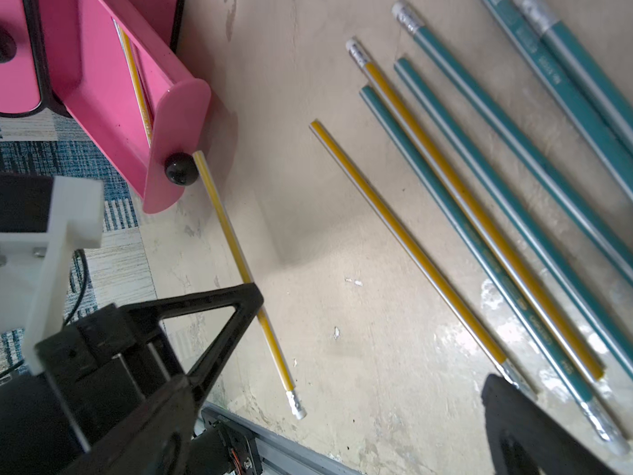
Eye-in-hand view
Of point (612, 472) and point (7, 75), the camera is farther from point (7, 75).
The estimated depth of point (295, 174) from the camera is 24.0cm.
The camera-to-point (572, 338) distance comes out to 11.9cm.
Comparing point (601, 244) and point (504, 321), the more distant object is point (504, 321).
